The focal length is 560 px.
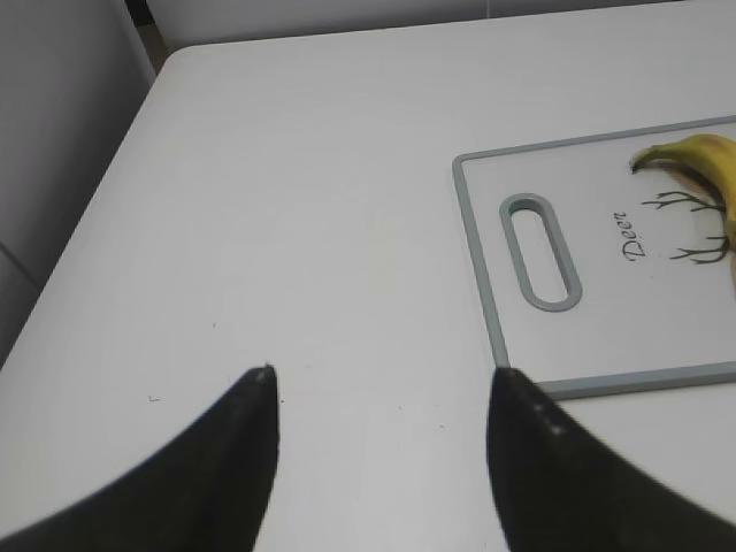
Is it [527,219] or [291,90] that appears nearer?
[527,219]

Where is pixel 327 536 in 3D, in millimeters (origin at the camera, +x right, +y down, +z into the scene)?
(-25, 153, 315)

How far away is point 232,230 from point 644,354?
0.33 m

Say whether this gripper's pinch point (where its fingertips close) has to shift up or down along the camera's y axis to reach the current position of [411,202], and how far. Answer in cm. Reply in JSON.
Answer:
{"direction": "up", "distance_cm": 8.1}

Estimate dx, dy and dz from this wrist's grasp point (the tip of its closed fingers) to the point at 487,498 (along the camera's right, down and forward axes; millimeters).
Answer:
(62, 100, 196)

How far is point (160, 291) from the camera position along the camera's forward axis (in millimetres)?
451

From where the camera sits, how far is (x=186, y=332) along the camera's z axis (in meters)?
0.42

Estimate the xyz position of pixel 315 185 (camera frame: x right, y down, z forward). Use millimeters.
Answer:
(-51, -68, 509)

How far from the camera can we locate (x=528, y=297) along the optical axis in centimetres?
39.5

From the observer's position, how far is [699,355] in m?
0.35

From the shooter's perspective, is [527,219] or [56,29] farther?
[56,29]

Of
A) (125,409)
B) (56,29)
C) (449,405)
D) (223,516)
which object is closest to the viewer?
(223,516)

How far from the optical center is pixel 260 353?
0.40 metres

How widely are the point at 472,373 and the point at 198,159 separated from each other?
35.0 cm

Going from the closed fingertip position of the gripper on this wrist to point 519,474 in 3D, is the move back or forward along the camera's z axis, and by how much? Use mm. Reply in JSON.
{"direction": "back", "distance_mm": 23}

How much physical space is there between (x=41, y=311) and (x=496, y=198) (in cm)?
37.6

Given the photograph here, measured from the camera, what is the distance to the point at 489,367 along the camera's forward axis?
368 mm

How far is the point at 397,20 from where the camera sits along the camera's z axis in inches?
27.40

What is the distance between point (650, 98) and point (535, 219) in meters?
0.18

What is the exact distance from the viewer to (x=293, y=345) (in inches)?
15.74

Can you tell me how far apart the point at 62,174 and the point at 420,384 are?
411 mm

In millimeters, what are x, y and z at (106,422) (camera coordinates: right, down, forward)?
(-177, 108, 380)

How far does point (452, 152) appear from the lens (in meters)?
0.51

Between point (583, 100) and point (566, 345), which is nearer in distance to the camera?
point (566, 345)

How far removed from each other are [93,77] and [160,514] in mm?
653

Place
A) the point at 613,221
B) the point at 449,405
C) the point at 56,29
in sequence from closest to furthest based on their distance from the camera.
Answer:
1. the point at 449,405
2. the point at 613,221
3. the point at 56,29

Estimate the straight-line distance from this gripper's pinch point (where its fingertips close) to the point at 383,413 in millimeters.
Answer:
246
